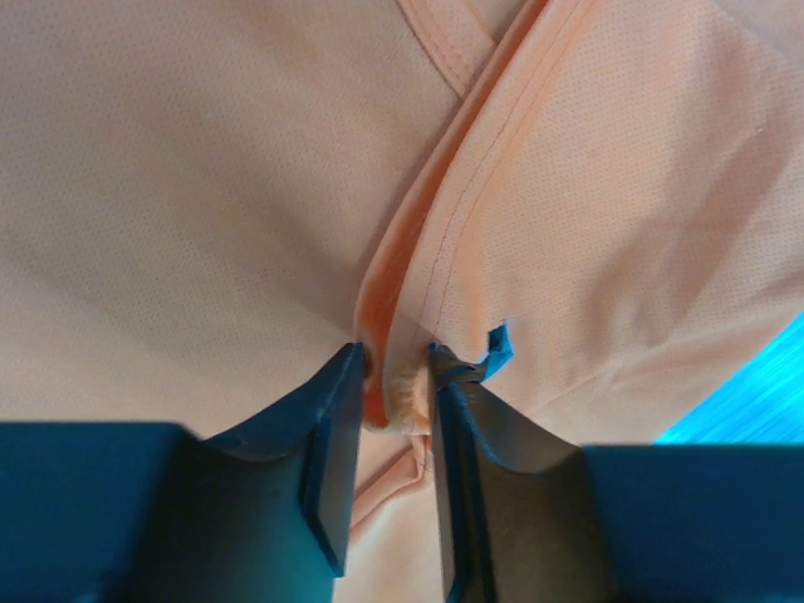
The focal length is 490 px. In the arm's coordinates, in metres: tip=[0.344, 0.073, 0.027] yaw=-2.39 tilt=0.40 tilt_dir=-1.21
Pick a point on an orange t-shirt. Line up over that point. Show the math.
Orange t-shirt: pixel (400, 377)
Spot straight below the gripper: (393, 356)
Gap right in the picture ≈ 0.002 m
Gap up in the picture ≈ -0.008 m
Picture right, in the arm's axes = (cos(yaw), sin(yaw)) = (cos(-2.39), sin(-2.39)) = (-0.731, -0.683)
Picture up, in the arm's axes = (-sin(yaw), cos(yaw)) = (0.683, -0.731)
Move = gap right × picture right + gap up × picture up = 0.002 × (-0.731, -0.683) + (-0.008) × (0.683, -0.731) = (-0.007, 0.004) m
Target = tip + move = (0.344, 0.073) + (-0.007, 0.004) = (0.337, 0.077) m
Distance to move = √((-0.007)² + 0.004²) = 0.008 m
Lined up to begin with (within 0.02 m)? 0.008 < 0.02, so yes
